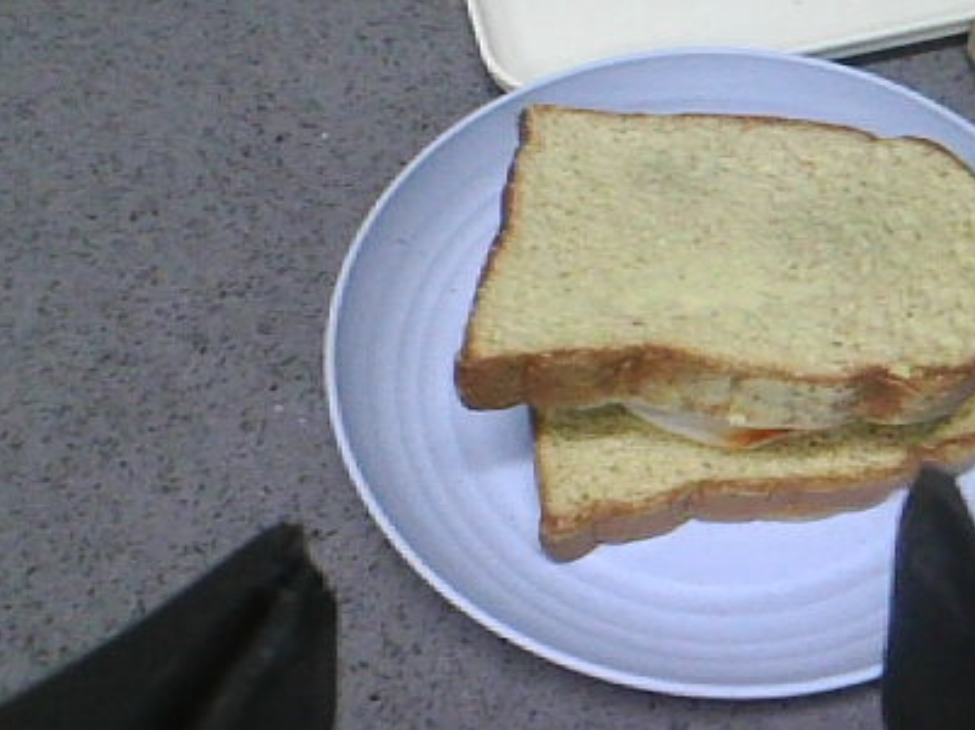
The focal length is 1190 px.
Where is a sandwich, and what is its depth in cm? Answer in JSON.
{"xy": [743, 314], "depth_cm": 30.1}
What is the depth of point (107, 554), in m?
0.336
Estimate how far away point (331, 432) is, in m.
0.358
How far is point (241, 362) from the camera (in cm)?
37.3
